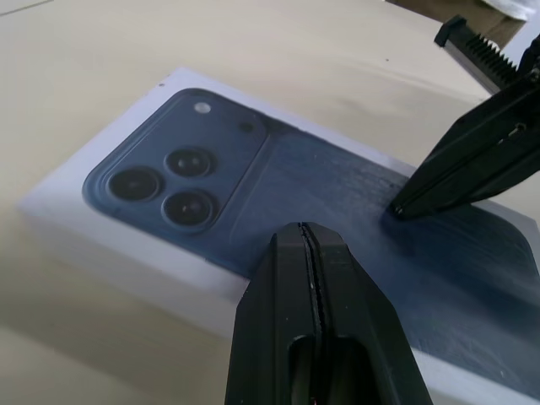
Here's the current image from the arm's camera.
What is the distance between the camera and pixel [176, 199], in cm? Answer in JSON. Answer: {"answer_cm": 10.3}
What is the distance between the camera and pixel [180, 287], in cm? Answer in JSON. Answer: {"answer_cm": 8.8}
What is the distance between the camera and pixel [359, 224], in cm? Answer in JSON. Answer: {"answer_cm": 11.5}
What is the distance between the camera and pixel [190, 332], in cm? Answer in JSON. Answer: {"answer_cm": 10.8}
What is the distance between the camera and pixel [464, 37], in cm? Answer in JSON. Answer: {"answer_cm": 15.3}
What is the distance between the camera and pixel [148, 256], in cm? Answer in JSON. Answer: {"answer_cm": 8.9}
